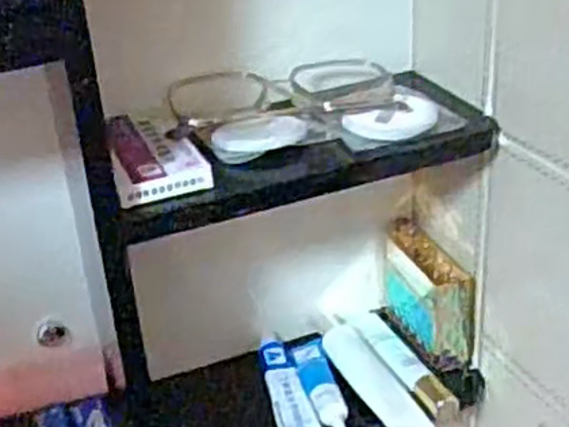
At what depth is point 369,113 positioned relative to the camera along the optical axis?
533 mm

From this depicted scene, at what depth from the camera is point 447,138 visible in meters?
0.524

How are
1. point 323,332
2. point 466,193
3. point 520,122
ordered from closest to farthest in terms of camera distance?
1. point 520,122
2. point 466,193
3. point 323,332

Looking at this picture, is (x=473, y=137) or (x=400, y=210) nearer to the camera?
(x=473, y=137)

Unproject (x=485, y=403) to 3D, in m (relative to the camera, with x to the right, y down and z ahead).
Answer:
(0.143, 0.136, 0.642)

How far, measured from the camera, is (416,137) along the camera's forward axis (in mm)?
520

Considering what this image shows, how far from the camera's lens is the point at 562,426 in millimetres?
559

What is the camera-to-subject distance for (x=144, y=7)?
600mm

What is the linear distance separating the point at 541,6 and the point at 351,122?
122 millimetres

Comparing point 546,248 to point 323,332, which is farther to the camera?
point 323,332

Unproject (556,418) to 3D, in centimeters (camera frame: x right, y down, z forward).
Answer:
(16.8, 12.8, 56.3)

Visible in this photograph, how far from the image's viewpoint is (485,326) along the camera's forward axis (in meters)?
0.617

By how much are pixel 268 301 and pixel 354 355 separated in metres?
0.088

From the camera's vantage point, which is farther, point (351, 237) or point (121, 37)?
point (351, 237)

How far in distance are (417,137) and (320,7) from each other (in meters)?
0.142

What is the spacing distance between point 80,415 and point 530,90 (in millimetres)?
340

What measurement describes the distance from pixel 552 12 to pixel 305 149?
15.1 cm

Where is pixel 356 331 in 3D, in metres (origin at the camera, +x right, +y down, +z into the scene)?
(0.053, 0.087, 0.653)

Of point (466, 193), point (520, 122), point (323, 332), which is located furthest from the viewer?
point (323, 332)

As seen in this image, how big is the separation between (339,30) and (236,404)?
26.7cm

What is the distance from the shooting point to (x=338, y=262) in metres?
0.679

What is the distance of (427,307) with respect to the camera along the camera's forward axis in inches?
24.50

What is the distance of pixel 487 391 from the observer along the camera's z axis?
63.5 centimetres
